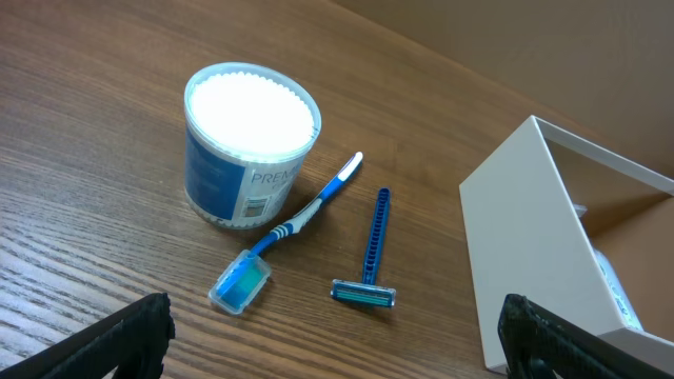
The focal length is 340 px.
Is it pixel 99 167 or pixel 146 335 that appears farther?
pixel 99 167

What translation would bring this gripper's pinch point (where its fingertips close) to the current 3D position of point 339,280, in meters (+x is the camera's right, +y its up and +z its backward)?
(0.002, -0.029, -0.144)

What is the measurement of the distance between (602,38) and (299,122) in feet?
1.844

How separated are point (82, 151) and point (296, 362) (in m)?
0.201

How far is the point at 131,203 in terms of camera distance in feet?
0.733

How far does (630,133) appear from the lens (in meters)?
0.625

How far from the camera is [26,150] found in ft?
0.719

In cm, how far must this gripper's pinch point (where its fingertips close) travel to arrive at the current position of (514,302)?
4.7

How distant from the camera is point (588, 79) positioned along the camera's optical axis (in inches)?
22.31

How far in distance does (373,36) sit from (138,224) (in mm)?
434

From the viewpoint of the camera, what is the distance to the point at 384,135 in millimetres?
374

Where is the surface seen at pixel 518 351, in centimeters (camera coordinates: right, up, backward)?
(4.6, -4.1, -8.6)

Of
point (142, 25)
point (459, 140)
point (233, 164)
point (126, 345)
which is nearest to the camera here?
point (126, 345)

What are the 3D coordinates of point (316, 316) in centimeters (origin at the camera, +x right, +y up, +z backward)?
(-1.5, -8.2, -22.4)

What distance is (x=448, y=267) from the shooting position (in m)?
0.290

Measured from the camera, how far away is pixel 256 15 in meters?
0.430

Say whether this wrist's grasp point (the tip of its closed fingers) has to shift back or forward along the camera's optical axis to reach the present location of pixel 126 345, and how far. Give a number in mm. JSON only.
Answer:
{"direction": "back", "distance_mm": 19}

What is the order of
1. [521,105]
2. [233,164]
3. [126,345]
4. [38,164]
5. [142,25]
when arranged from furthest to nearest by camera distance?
[521,105]
[142,25]
[38,164]
[233,164]
[126,345]

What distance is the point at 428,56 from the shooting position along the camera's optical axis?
54.8 cm

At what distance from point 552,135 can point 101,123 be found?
36.9cm

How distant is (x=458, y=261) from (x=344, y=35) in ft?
1.157

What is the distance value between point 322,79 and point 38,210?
0.289 meters

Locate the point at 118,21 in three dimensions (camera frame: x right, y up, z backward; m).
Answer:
(-0.213, 0.164, -0.328)

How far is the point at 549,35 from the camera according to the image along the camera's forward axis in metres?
0.529

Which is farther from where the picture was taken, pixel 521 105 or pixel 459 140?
pixel 521 105

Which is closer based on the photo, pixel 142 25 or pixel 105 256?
pixel 105 256

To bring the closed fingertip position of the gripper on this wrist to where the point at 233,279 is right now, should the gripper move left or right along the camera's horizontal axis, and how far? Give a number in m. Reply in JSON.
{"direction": "left", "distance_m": 0.061}
